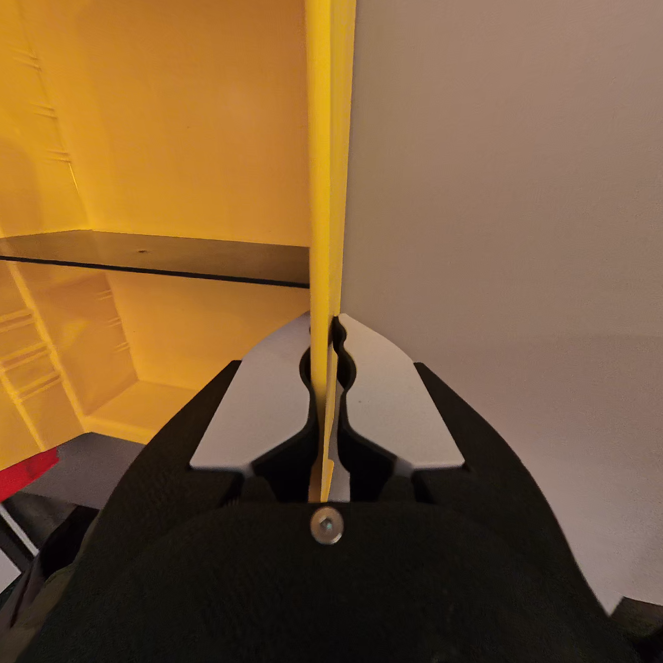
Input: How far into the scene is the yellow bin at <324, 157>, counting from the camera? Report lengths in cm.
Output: 7.5 centimeters.
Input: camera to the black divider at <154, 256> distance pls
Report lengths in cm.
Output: 14.6 centimeters.
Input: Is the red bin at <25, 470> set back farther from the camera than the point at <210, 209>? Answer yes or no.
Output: Yes.
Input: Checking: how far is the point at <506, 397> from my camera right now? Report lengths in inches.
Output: 7.3 inches.
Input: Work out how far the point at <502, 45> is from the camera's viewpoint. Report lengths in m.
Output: 0.118 meters.
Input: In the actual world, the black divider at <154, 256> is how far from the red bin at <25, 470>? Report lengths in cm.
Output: 29.8 centimeters.
